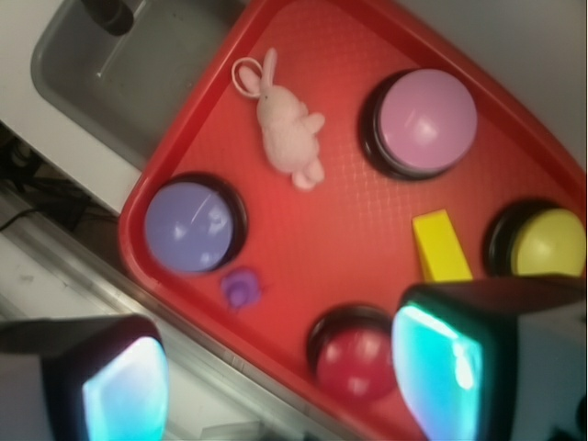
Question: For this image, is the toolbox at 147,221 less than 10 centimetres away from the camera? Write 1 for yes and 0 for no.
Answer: Not in this picture.

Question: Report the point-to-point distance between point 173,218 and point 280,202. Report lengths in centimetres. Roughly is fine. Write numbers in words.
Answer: Nine centimetres.

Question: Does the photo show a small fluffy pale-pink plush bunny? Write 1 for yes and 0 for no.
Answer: 1

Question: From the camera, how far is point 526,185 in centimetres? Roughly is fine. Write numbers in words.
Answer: Twenty-five centimetres.

